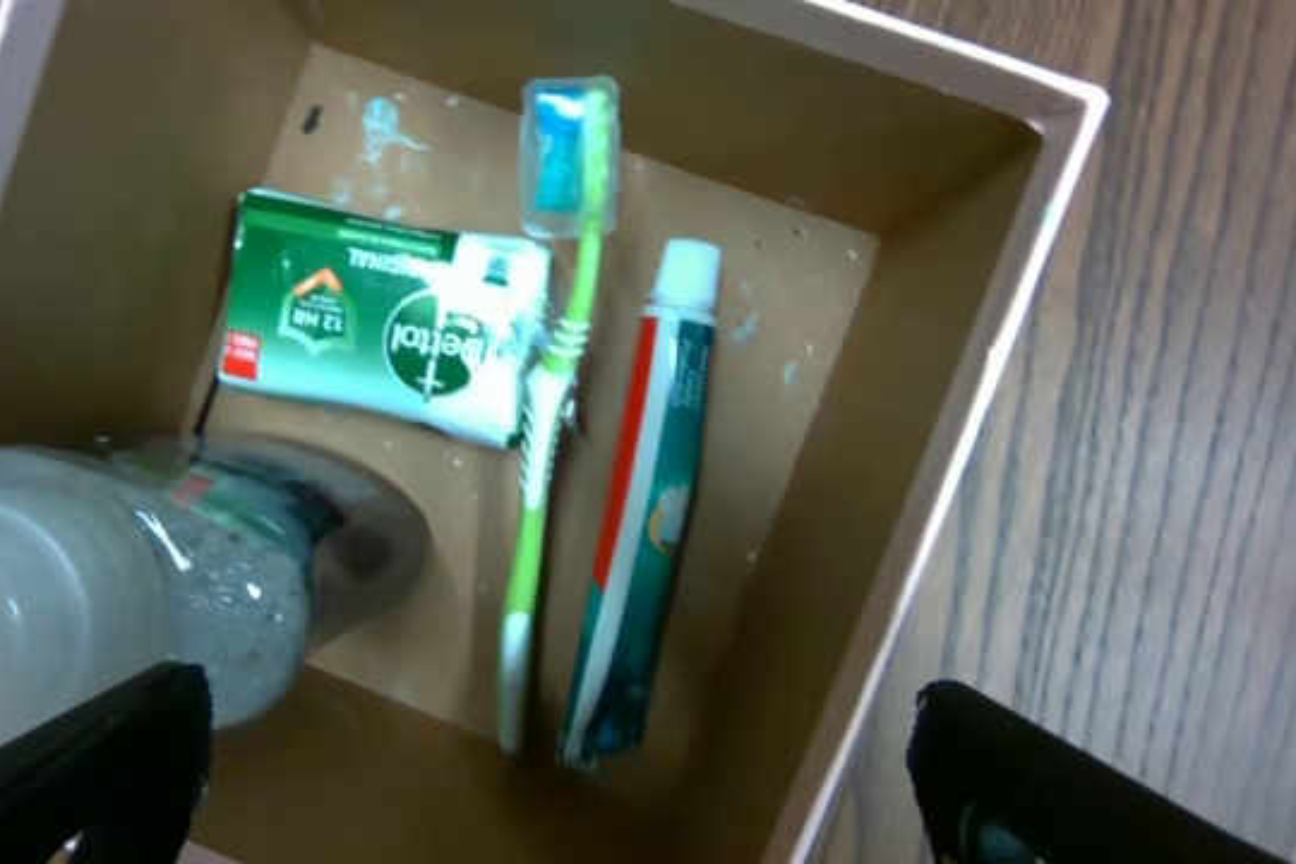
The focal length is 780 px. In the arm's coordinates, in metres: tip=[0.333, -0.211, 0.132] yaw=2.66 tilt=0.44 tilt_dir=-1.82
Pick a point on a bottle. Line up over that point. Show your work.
Bottle: at (66, 567)
Going straight down, the gripper lands at: (600, 549)
Offset right in the image ~ -0.076 m
Offset up in the image ~ 0.012 m (measured in the arm's xy plane; from this camera angle, the point appears below the landing spot)
Image right, in the arm's axes = (cos(yaw), sin(yaw)) = (cos(2.66), sin(2.66)) = (-0.886, 0.463)
Image up, in the arm's axes = (-sin(yaw), cos(yaw)) = (-0.463, -0.886)
Move = offset right * image right + offset up * image up = -0.076 * (-0.886, 0.463) + 0.012 * (-0.463, -0.886) = (0.062, -0.046) m
Target = tip + move = (0.333, -0.211) + (0.062, -0.046) = (0.395, -0.257) m
Distance to move = sqrt(0.062**2 + (-0.046)**2) = 0.077 m
Already lined up (within 0.02 m)? 0.077 >= 0.02, so no
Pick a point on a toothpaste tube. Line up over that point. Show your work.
Toothpaste tube: at (654, 483)
Going straight down, the gripper lands at: (600, 549)
Offset right in the image ~ 0.014 m
Offset up in the image ~ 0.019 m
Image right, in the arm's axes = (cos(yaw), sin(yaw)) = (cos(2.66), sin(2.66)) = (-0.886, 0.463)
Image up, in the arm's axes = (-sin(yaw), cos(yaw)) = (-0.463, -0.886)
Move = offset right * image right + offset up * image up = 0.014 * (-0.886, 0.463) + 0.019 * (-0.463, -0.886) = (-0.021, -0.010) m
Target = tip + move = (0.333, -0.211) + (-0.021, -0.010) = (0.312, -0.221) m
Distance to move = sqrt((-0.021)**2 + (-0.010)**2) = 0.023 m
Already lined up (within 0.02 m)? 0.023 >= 0.02, so no
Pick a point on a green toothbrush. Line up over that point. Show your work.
Green toothbrush: at (567, 169)
Going straight down, the gripper lands at: (600, 549)
Offset right in the image ~ -0.008 m
Offset up in the image ~ 0.095 m
Image right, in the arm's axes = (cos(yaw), sin(yaw)) = (cos(2.66), sin(2.66)) = (-0.886, 0.463)
Image up, in the arm's axes = (-sin(yaw), cos(yaw)) = (-0.463, -0.886)
Move = offset right * image right + offset up * image up = -0.008 * (-0.886, 0.463) + 0.095 * (-0.463, -0.886) = (-0.037, -0.088) m
Target = tip + move = (0.333, -0.211) + (-0.037, -0.088) = (0.296, -0.299) m
Distance to move = sqrt((-0.037)**2 + (-0.088)**2) = 0.095 m
Already lined up (within 0.02 m)? 0.095 >= 0.02, so no
